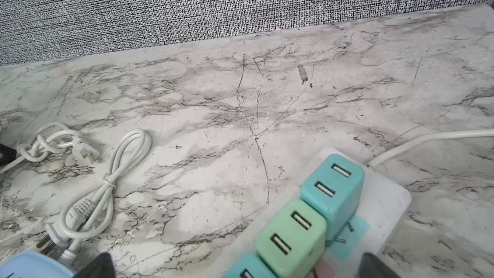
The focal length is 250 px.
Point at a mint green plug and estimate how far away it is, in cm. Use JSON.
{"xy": [291, 242], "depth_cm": 14.0}
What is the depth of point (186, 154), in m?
0.314
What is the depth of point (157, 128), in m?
0.363
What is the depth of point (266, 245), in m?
0.141
